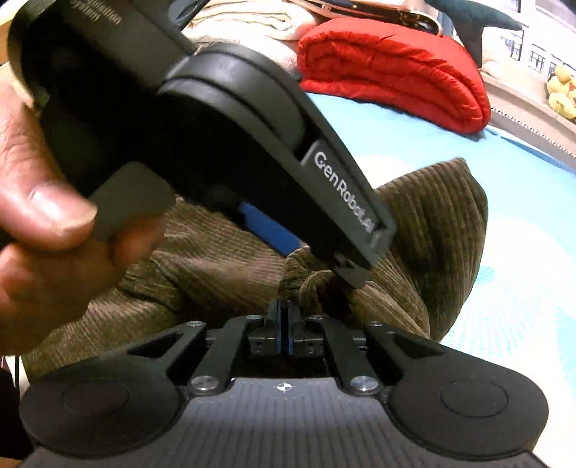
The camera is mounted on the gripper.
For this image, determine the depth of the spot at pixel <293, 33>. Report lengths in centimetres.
66.2 cm
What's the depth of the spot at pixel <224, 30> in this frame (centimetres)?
71.8 cm
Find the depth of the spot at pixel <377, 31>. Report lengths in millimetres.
499 mm
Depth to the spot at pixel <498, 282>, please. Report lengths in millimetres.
268 mm
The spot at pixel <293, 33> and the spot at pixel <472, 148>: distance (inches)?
24.6 in
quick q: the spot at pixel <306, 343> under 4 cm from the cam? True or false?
false
